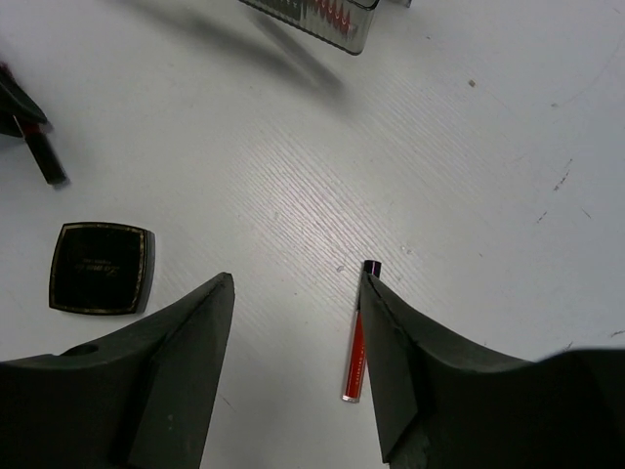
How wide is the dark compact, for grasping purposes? Close to 69 mm.
